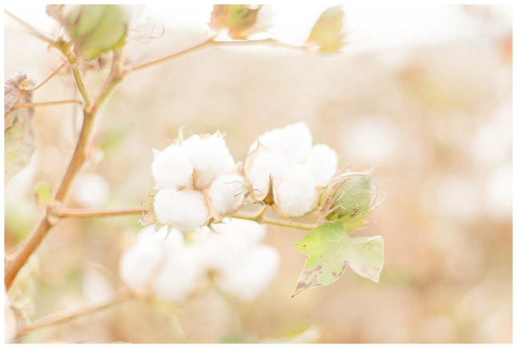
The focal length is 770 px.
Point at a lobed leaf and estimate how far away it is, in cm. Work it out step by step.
Pixel: (338, 256)
Edges: (305, 262), (383, 249)
Size in the image = √((383 - 305)² + (262 - 249)²) = 79 px
True size ≈ 5.7 cm
Depth = focal length · true size / size in the image = 770 · 5.7 / 79 = 55.6 cm
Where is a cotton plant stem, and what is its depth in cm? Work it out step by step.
Pixel: (72, 165)
Edges: (8, 287), (117, 53)
Size in the image = √((117 - 8)² + (287 - 53)²) = 258 px
True size ≈ 20.8 cm
Depth = focal length · true size / size in the image = 770 · 20.8 / 258 = 62.1 cm
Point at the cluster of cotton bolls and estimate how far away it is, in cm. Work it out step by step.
Pixel: (199, 260)
Edges: (119, 265), (277, 256)
Size in the image = √((277 - 119)² + (265 - 256)²) = 158 px
True size ≈ 17.1 cm
Depth = focal length · true size / size in the image = 770 · 17.1 / 158 = 83.3 cm
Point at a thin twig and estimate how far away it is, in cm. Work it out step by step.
Pixel: (75, 312)
Edges: (14, 338), (132, 293)
Size in the image = √((132 - 14)² + (338 - 293)²) = 126 px
True size ≈ 12.3 cm
Depth = focal length · true size / size in the image = 770 · 12.3 / 126 = 75.2 cm
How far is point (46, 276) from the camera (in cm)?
105.4
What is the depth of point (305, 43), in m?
0.667
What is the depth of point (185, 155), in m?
0.575
